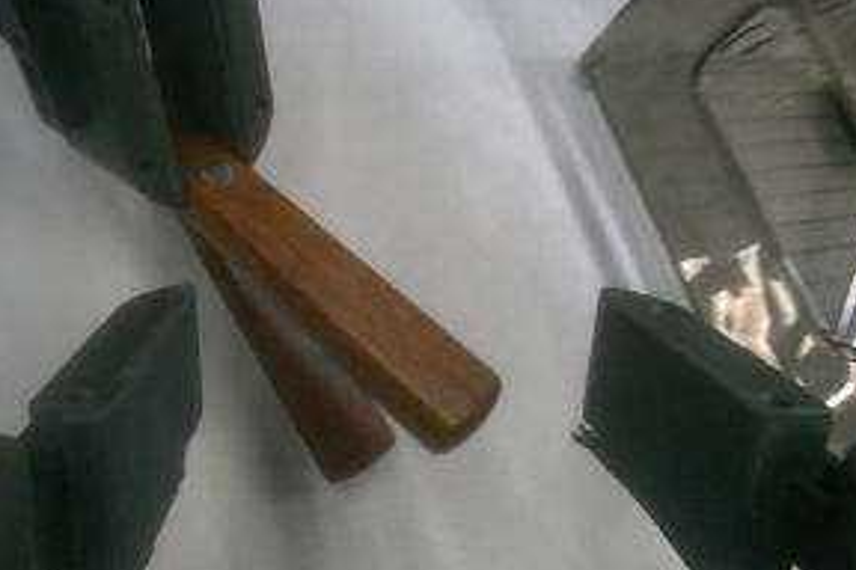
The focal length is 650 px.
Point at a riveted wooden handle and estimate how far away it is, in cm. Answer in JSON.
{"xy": [399, 354], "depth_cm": 10.2}
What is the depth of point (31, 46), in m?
0.093
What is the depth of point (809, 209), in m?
0.214
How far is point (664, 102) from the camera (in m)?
0.181
